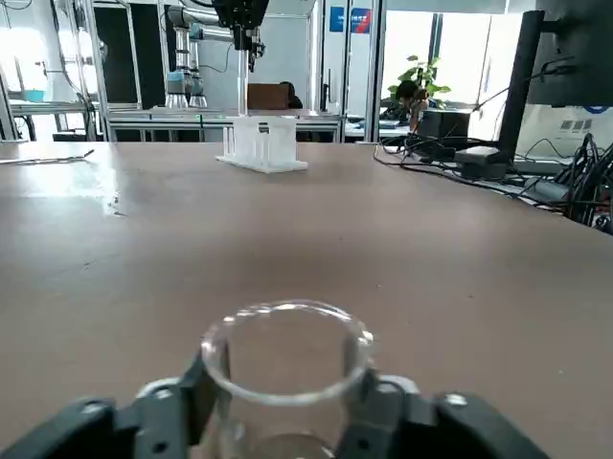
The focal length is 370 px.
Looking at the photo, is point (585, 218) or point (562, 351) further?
point (585, 218)

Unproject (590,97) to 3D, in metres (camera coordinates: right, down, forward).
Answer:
(0.527, -0.250, 0.687)

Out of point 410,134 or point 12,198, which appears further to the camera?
point 410,134

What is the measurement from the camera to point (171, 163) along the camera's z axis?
0.81 meters

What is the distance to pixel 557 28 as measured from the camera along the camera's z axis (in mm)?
784

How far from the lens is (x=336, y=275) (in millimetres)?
285

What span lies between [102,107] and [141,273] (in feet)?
5.94

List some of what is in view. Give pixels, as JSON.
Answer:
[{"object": "beaker", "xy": [285, 368]}]

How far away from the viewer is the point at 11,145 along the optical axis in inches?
39.56

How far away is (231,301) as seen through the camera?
24.4 centimetres

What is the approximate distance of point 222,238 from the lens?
36.1 cm

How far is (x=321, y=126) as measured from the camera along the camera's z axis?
6.187 ft

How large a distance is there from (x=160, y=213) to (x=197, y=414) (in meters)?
0.35

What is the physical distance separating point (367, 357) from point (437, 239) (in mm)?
263

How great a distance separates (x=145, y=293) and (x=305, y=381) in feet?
0.45

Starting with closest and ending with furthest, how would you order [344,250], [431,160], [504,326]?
[504,326] → [344,250] → [431,160]

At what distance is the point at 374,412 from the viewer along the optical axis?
10.3 cm

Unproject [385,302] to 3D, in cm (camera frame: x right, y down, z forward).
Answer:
(5.2, 4.8, 24.7)
